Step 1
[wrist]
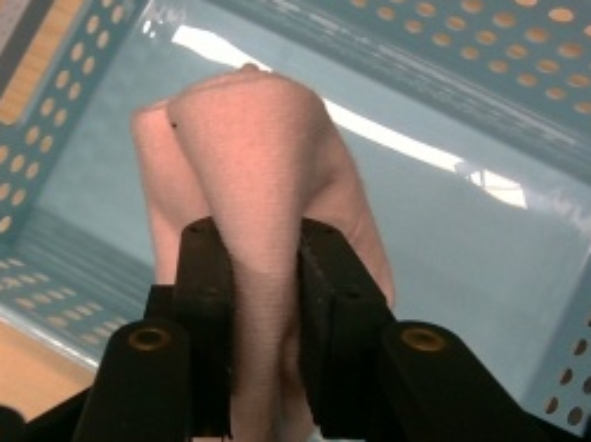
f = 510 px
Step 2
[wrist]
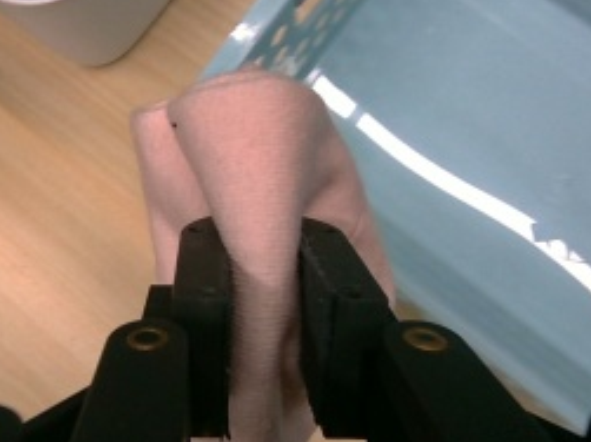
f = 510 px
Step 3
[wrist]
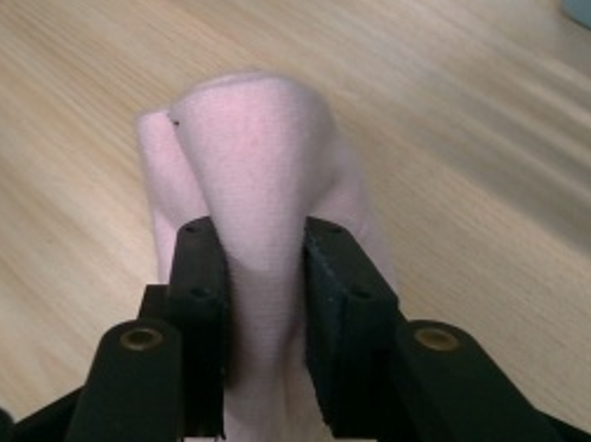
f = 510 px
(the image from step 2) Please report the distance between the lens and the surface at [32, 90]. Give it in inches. I'd say 10.4 inches.
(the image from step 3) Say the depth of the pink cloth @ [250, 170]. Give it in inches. It's about 3.6 inches away.
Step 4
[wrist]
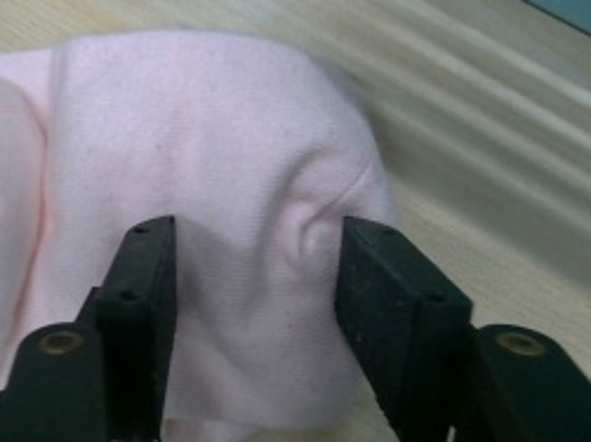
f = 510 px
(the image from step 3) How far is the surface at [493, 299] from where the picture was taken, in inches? The depth is 5.6 inches.
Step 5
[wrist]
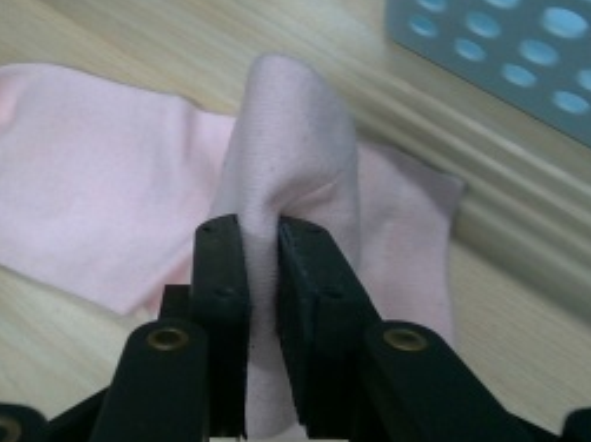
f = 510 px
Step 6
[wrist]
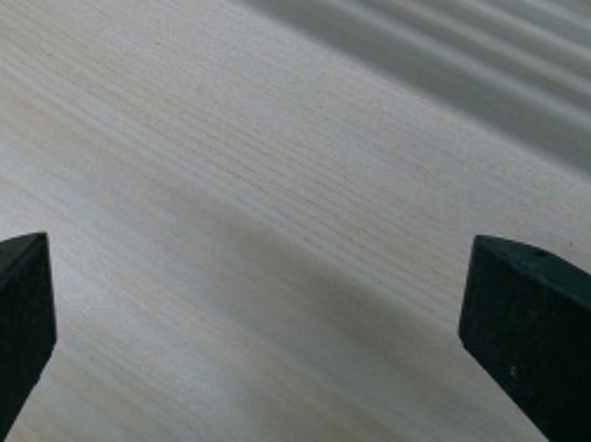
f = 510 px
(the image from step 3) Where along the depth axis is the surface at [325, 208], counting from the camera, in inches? I'd estimate 4.4 inches.
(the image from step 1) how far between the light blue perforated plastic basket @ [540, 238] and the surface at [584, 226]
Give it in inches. Straight line: 0.9 inches.
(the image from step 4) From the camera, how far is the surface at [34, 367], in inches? Roughly 2.2 inches.
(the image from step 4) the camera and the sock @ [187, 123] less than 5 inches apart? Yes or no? yes
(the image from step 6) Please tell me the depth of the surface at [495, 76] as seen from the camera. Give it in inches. 5.7 inches, roughly.
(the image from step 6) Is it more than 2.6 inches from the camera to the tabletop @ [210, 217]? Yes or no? yes
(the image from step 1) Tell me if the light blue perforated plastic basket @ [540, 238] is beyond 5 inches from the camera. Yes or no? yes
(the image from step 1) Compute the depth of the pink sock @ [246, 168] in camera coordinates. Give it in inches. I'd say 3.6 inches.
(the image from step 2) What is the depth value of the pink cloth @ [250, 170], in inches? Maybe 3.6 inches.
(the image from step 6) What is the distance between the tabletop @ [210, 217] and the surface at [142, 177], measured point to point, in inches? approx 1.0 inches
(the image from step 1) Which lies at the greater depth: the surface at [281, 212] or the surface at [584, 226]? The farther one is the surface at [584, 226].
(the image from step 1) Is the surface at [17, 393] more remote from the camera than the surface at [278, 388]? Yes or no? yes
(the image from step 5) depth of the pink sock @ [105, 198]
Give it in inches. Its depth is about 7.2 inches.
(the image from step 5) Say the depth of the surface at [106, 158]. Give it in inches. I'd say 7.2 inches.
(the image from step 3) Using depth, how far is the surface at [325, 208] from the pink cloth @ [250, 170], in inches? Straight line: 1.0 inches.
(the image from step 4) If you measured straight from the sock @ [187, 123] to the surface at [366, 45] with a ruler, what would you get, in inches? Just about 2.1 inches.
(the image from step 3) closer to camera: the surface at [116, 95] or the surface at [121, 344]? The surface at [121, 344] is closer.
